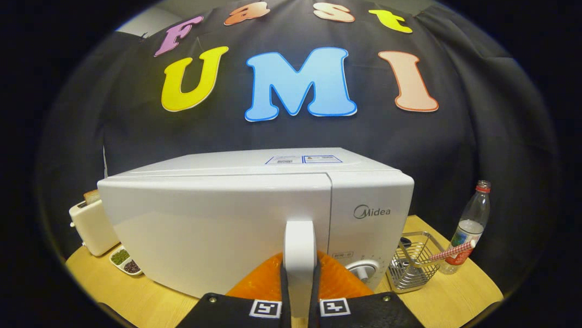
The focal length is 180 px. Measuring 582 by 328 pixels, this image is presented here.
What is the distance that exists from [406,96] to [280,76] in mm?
412

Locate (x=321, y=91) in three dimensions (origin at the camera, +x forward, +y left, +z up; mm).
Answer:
(511, -92, 260)

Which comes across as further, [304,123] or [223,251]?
[304,123]

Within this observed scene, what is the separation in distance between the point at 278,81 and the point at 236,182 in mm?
524

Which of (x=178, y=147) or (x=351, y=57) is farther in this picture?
(x=178, y=147)

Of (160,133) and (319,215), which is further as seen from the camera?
(160,133)

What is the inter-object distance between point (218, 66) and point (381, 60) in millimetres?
581

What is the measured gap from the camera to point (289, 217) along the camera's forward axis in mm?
123

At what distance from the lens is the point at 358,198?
0.12m

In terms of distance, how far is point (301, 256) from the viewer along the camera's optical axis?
9.9 cm

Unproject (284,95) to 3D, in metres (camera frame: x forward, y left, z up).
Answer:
(0.535, 0.022, 0.252)

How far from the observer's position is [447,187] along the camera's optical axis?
0.42 meters

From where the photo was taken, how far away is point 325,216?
12.2cm

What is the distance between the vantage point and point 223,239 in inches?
5.07

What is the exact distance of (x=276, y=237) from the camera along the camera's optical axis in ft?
0.41

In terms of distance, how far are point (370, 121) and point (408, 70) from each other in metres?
0.29

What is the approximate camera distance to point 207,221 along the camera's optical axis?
12.6cm

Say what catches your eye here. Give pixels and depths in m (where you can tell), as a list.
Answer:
- wooden table (126, 296)
- shut microwave (219, 225): 0.126 m
